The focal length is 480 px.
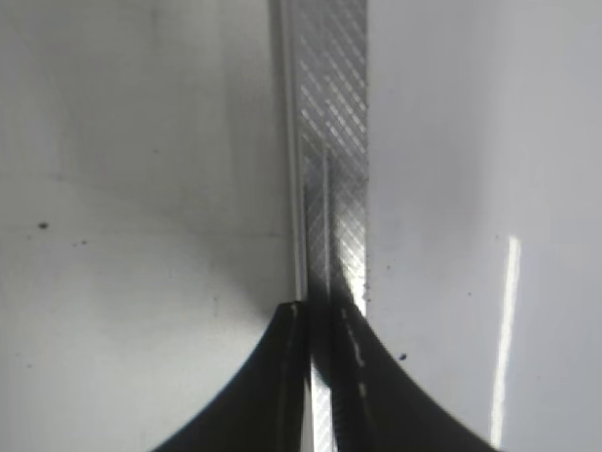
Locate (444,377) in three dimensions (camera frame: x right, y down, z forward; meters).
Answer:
(0.044, 0.046, 0.149)

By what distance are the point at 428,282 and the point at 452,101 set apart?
0.050 meters

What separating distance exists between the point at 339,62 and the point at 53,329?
0.313 ft

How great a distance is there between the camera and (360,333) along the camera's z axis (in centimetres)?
9.9

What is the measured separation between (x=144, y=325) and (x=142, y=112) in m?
0.054

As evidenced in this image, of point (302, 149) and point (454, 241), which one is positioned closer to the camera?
point (302, 149)

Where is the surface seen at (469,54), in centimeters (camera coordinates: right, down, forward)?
(4.2, -4.3, 11.9)

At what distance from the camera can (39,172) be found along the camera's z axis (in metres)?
0.109

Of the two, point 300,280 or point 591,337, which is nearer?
point 300,280

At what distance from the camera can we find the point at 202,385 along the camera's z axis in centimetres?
13.5

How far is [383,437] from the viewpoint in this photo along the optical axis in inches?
2.62

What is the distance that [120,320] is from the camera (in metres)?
0.124

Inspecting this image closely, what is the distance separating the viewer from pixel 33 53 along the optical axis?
0.101 metres

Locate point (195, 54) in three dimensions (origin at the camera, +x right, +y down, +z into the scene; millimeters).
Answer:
(-24, -39, 108)

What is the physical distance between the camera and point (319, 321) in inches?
4.92

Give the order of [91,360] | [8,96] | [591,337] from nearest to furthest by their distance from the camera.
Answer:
[8,96], [91,360], [591,337]

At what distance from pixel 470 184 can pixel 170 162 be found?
0.079 metres

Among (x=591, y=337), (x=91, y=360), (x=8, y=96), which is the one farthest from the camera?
(x=591, y=337)

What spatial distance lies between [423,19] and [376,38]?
0.041ft

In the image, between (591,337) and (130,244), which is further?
(591,337)

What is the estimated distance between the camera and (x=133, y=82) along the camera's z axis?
0.351ft

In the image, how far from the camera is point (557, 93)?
12.7 cm

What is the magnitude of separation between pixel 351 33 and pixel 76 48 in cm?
6.0
